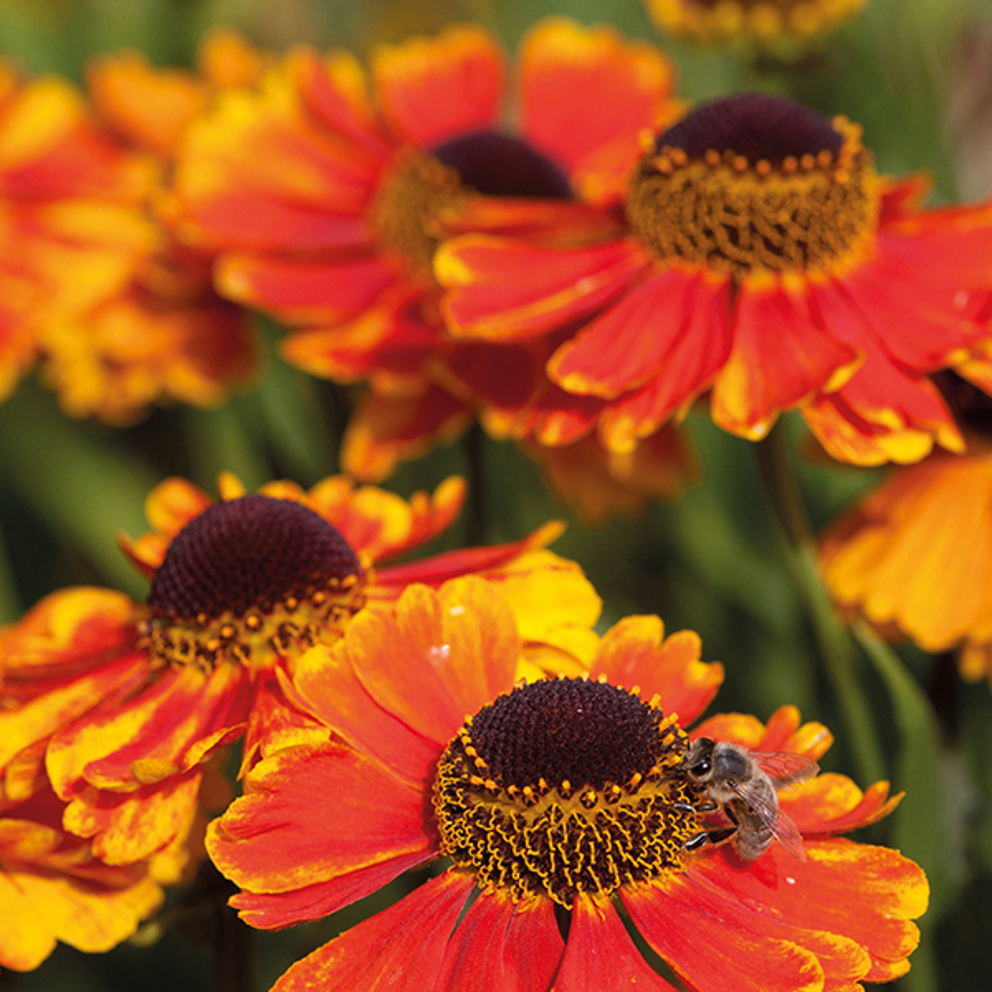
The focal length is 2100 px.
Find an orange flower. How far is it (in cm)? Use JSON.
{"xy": [402, 187], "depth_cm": 22.7}
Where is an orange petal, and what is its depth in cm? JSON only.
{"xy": [835, 895], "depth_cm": 14.3}
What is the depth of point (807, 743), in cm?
15.0
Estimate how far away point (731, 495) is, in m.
0.256
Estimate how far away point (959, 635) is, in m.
0.181
